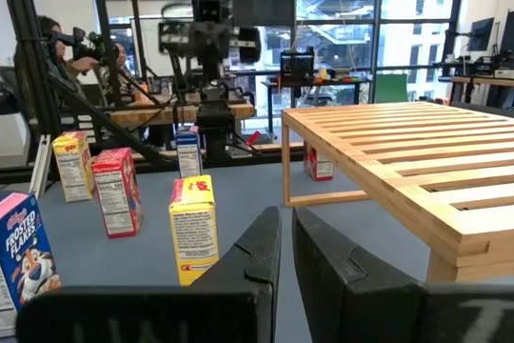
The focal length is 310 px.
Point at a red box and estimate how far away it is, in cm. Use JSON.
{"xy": [112, 163], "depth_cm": 43.5}
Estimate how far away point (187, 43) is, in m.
0.555
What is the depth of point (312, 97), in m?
4.229
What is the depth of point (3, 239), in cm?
23.7
